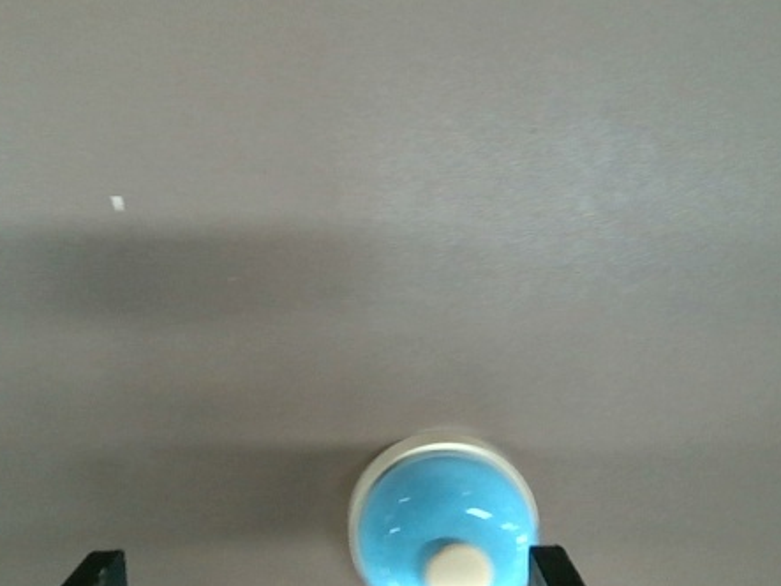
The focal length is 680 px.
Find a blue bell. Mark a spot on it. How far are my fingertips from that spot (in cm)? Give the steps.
Where the fingertips would meet: pixel (327, 560), depth ~ 16.4 cm
Blue bell: pixel (441, 510), depth ~ 20.9 cm
Forward = object depth - fingertip depth = 20.9 - 16.4 = 4.5 cm
Right of the fingertips ~ 3.2 cm
Down from the fingertips ~ 0.1 cm
Straight-line distance = sqrt(forward**2 + right**2 + down**2) = sqrt(4.5**2 + 3.2**2 + 0.1**2) = 5.5 cm
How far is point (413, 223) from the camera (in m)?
0.23
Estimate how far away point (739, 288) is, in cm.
23.5
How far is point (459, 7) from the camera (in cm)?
22.4
